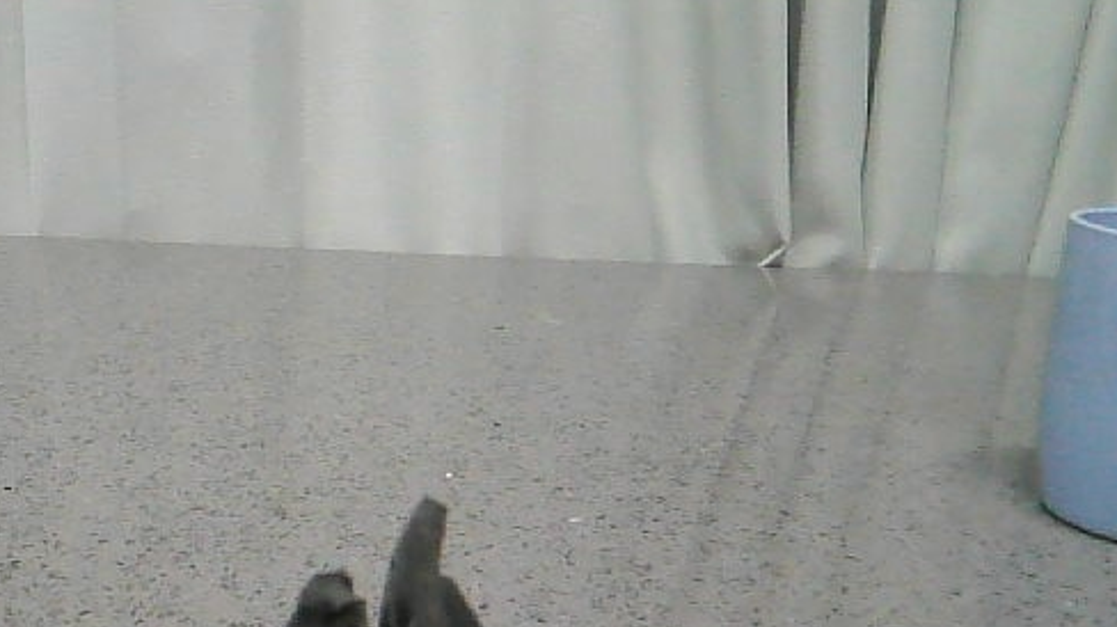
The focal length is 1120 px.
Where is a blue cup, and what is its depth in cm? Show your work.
Pixel: (1081, 451)
Edges: (1081, 211), (1081, 527)
Apparent size = 527 - 211 = 316 px
Real size ≈ 10.9 cm
Depth = focal length × real size / apparent size = 1120 × 10.9 / 316 = 38.6 cm
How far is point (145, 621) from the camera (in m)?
0.31
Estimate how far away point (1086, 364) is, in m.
0.38
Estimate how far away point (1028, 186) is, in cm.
79.3
